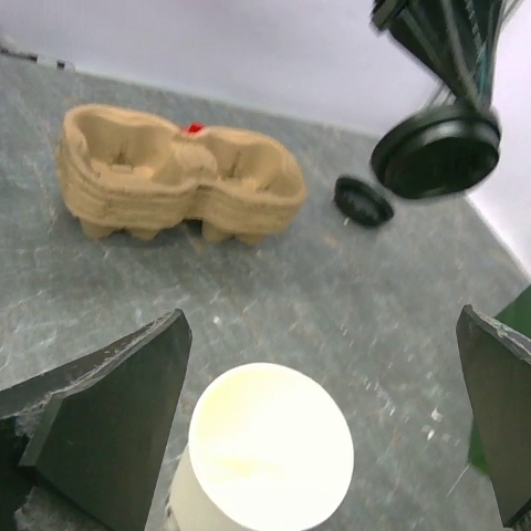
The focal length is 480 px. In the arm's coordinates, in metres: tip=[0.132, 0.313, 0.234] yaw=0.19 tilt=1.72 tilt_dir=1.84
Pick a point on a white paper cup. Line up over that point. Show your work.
White paper cup: at (262, 476)
Where the gripper would land: (207, 475)
Offset right in the image ≈ 0.056 m
Offset up in the image ≈ 0.049 m
Image right, in the arm's axes = (cos(yaw), sin(yaw)) = (cos(0.19), sin(0.19)) = (0.982, 0.189)
Image up, in the arm's axes = (-sin(yaw), cos(yaw)) = (-0.189, 0.982)
Move = offset right × image right + offset up × image up = 0.056 × (0.982, 0.189) + 0.049 × (-0.189, 0.982) = (0.046, 0.059) m
Target = tip + move = (0.132, 0.313) + (0.046, 0.059) = (0.178, 0.372) m
Distance to move = √(0.046² + 0.059²) = 0.075 m
Lined up before moving (within 0.02 m)? 0.075 ≥ 0.02, so no
